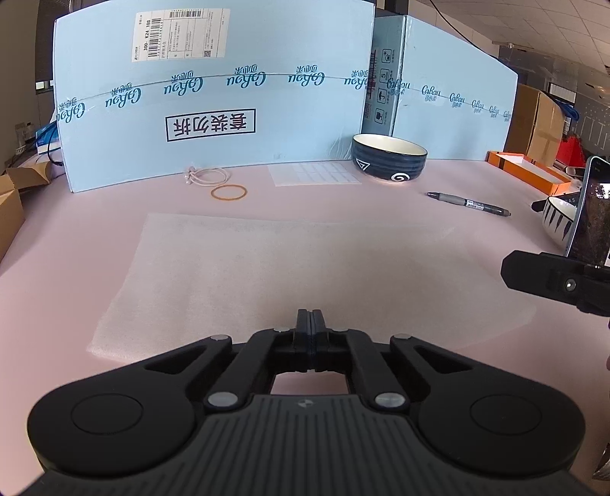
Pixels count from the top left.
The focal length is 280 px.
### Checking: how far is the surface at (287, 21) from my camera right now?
302 millimetres.

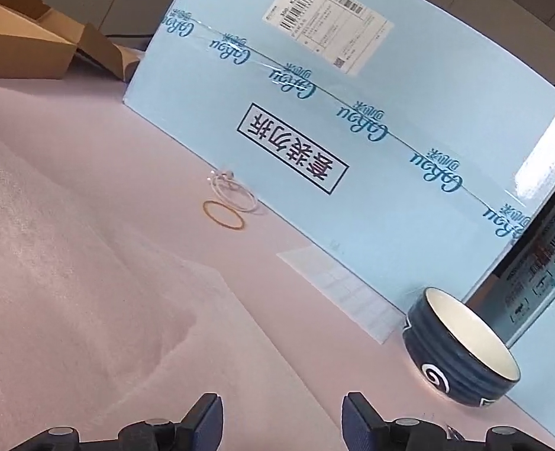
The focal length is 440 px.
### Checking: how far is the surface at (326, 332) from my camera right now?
317 millimetres.

